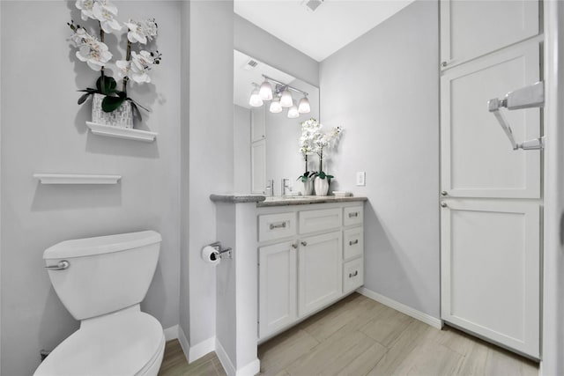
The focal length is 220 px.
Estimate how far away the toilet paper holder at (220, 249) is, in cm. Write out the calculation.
Edges: (209, 254), (231, 254)
Physical size ≈ 12.6 cm
Size in pixels = 231 - 209 = 22 px
Distance from the camera = focal length × physical size / size in pixels = 220 × 12.6 / 22 = 126.0 cm
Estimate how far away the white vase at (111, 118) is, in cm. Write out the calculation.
Edges: (91, 107), (133, 114)
Physical size ≈ 23.6 cm
Size in pixels = √((133 - 91)² + (114 - 107)²) = 43 px
Distance from the camera = focal length × physical size / size in pixels = 220 × 23.6 / 43 = 120.7 cm
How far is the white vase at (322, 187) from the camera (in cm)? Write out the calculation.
Edges: (318, 176), (318, 196)
Physical size ≈ 20.5 cm
Size in pixels = 196 - 176 = 20 px
Distance from the camera = focal length × physical size / size in pixels = 220 × 20.5 / 20 = 225.5 cm
